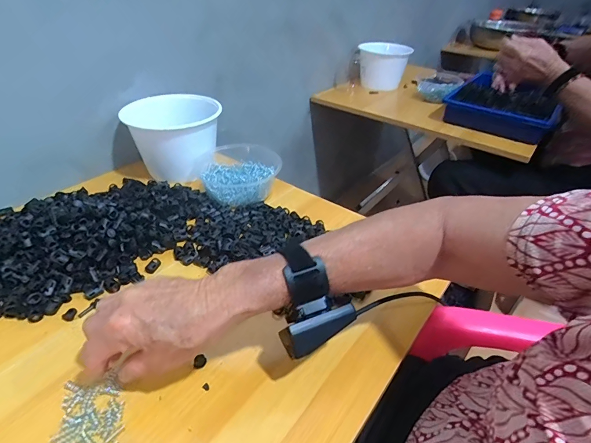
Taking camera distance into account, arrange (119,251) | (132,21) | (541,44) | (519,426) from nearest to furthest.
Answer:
(519,426) → (119,251) → (132,21) → (541,44)

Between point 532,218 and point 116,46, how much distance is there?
2.156ft

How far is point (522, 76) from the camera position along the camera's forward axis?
78.1cm

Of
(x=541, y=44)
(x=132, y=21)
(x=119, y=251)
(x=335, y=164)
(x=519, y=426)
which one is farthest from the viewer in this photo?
(x=335, y=164)

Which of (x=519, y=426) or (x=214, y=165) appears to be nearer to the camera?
(x=519, y=426)

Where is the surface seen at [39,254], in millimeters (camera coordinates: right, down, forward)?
(-309, 40, 424)

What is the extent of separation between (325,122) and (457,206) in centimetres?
119.0

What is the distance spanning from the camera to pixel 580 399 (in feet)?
0.639

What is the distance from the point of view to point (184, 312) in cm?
28.1

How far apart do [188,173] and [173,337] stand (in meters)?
0.388

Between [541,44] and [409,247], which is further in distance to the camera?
[541,44]

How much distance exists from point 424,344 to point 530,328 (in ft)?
0.389

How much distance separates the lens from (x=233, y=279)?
0.297 meters

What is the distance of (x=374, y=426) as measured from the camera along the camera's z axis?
0.396 m

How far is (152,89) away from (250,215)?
0.341m

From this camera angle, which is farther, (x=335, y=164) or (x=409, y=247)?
(x=335, y=164)

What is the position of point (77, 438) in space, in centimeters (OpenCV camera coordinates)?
(-18.3, 18.2, 29.4)

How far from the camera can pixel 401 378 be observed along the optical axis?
433 mm

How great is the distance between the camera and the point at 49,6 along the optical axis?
51.9cm

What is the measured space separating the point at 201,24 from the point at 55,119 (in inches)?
12.91

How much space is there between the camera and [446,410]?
32.9 cm

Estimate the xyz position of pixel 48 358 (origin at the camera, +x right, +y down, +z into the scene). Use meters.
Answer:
(-0.253, 0.140, 0.359)

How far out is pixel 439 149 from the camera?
1220 mm
